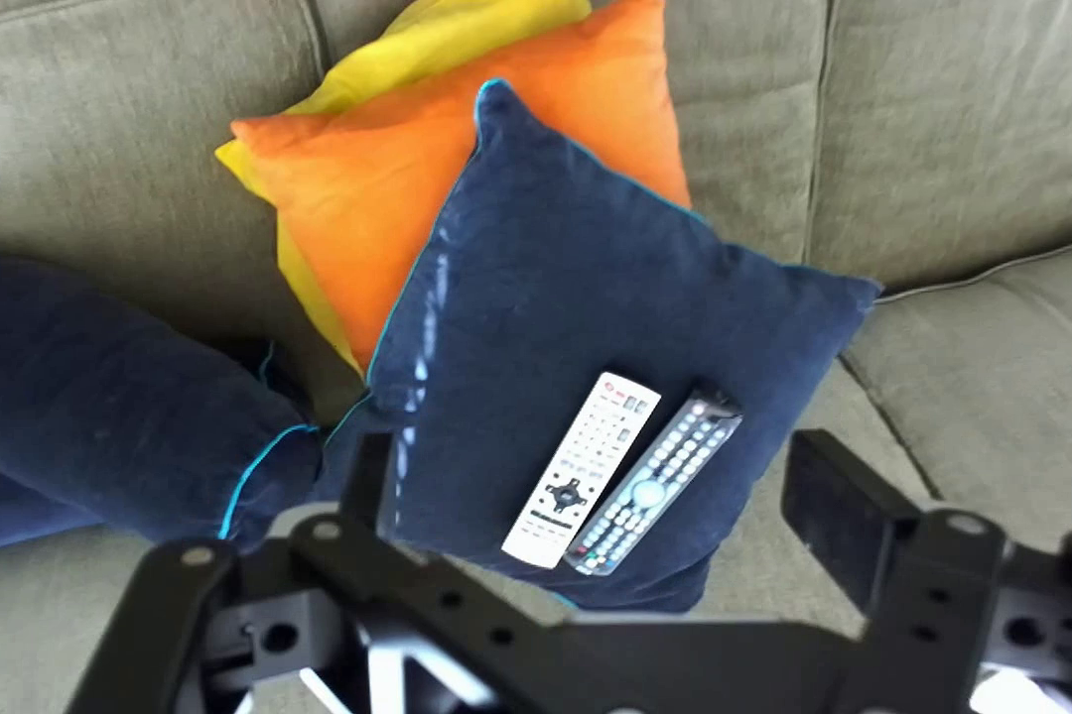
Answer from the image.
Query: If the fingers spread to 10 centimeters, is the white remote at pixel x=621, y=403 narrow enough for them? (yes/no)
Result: yes
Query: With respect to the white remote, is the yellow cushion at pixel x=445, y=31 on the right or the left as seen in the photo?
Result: left
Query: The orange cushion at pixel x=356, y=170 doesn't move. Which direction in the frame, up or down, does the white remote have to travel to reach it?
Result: up
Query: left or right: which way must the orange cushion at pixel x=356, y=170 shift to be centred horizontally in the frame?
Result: right
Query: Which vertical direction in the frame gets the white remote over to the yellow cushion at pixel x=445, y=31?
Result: up
